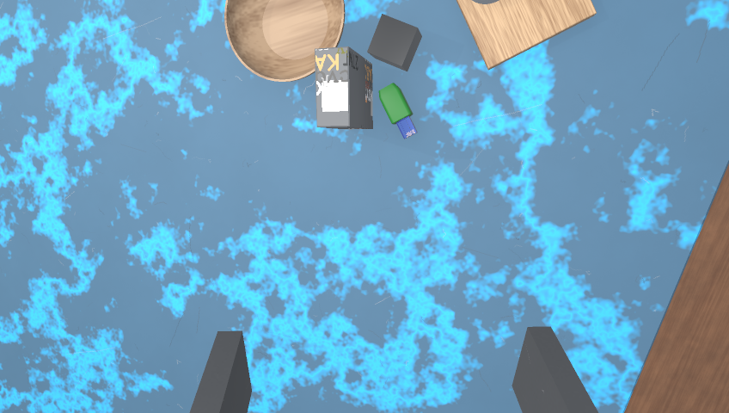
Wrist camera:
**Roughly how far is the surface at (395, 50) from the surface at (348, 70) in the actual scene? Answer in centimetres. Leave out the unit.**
5.5

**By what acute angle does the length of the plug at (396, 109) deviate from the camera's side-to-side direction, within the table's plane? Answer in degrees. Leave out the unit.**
62

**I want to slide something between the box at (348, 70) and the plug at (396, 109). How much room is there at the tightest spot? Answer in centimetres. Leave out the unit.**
0.7

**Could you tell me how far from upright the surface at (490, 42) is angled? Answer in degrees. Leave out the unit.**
90

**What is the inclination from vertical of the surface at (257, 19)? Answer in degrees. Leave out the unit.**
56

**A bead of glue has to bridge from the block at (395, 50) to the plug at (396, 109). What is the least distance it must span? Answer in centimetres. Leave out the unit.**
1.3

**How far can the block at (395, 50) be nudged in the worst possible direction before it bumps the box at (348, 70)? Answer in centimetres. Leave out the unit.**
0.5

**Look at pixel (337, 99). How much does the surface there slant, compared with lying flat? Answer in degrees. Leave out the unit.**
0

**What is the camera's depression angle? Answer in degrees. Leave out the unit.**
74

